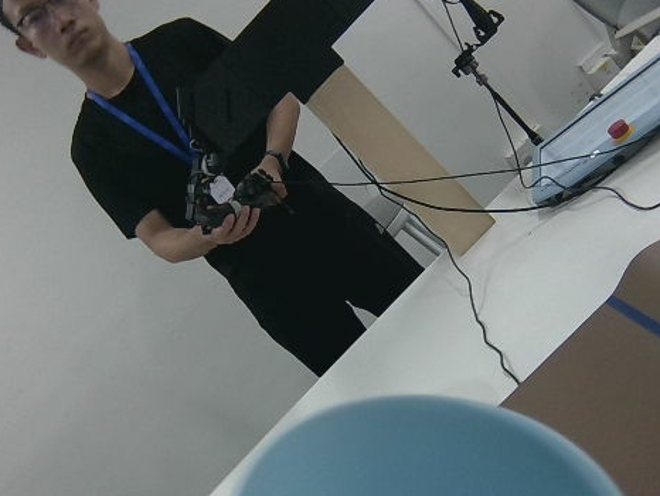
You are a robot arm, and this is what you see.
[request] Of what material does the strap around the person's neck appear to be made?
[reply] Woven fabric
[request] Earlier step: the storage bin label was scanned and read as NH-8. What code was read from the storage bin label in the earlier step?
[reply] NH-8
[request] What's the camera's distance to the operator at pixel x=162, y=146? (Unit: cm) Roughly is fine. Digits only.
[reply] 138
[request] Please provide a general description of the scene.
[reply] A person wearing dark clothing, glasses and a lanyard stands beside a white table, holding a black device in both hands. Black cables run across the view towards a light-blue unit with a red button, and a rounded light-blue object fills the bottom of the tilted image.
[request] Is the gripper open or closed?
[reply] This cannot be determined, as no gripper jaws are clearly visible in the photo.
